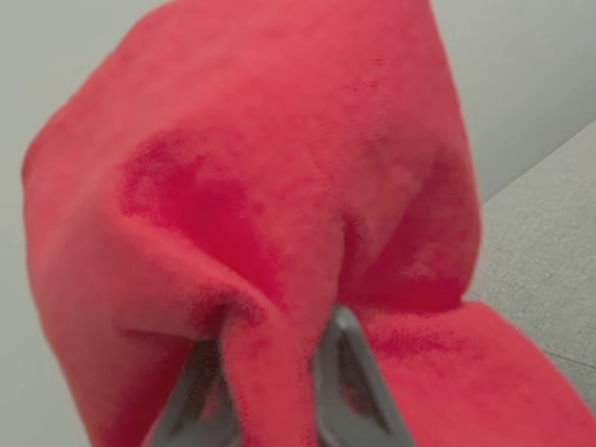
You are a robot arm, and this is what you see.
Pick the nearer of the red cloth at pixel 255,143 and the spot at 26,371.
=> the red cloth at pixel 255,143
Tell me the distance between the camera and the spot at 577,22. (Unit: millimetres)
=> 1273 millimetres
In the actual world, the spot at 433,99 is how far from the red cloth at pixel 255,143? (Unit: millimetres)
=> 32 millimetres
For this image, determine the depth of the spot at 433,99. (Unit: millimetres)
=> 112 millimetres
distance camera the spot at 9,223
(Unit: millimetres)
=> 603 millimetres
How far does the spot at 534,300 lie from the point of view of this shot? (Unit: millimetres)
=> 500 millimetres
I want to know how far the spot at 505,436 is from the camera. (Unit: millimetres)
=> 96 millimetres
